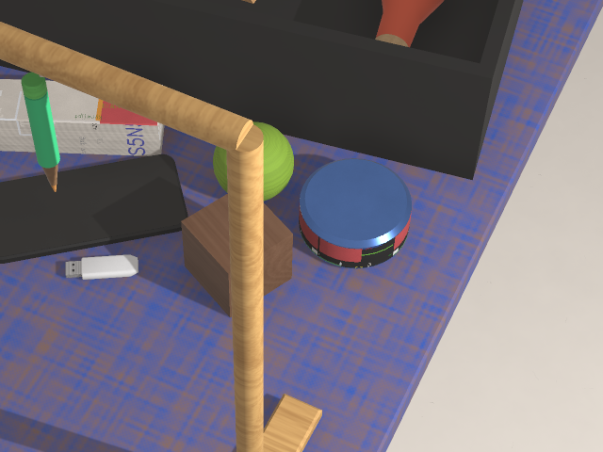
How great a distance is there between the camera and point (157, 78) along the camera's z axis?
3.714ft

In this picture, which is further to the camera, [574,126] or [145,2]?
[574,126]

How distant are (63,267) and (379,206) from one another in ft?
0.794

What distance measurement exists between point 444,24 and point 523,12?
0.239 ft

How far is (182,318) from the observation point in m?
1.037

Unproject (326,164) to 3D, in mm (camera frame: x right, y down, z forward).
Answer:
(19, -47, 1084)

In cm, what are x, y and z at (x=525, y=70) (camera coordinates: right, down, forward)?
(18.9, -13.2, 118.9)

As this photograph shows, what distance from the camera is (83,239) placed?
106.6 centimetres

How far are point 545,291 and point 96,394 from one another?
91.2cm

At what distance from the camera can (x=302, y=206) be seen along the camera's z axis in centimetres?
105.8

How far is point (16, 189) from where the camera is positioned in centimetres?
109.3

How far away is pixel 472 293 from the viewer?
5.850 ft

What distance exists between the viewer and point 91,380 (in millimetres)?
1004

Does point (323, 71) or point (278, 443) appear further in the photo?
point (323, 71)

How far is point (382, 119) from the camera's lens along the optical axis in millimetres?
1092

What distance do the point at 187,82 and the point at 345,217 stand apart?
18.0cm

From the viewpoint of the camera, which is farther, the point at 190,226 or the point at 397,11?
the point at 397,11
